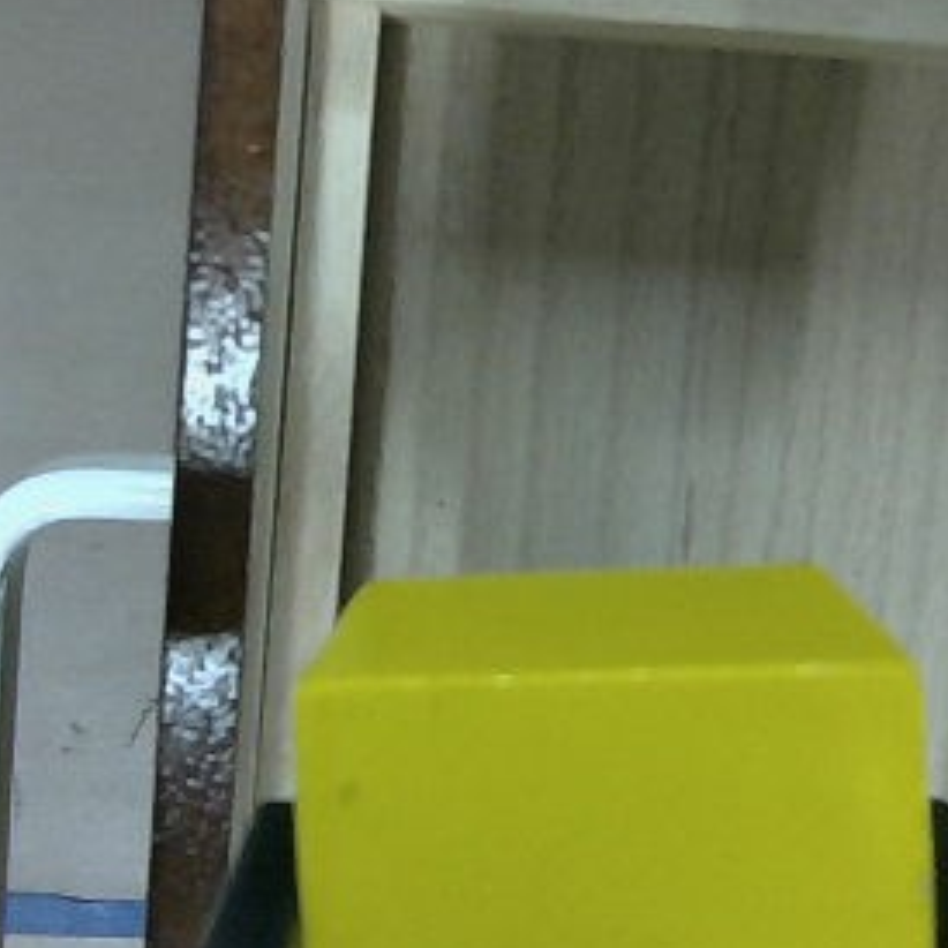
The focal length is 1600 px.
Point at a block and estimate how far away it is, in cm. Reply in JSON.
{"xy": [614, 825], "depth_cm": 12.5}
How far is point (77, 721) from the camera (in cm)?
38.4
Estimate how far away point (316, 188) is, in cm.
21.0
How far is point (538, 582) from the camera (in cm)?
16.1
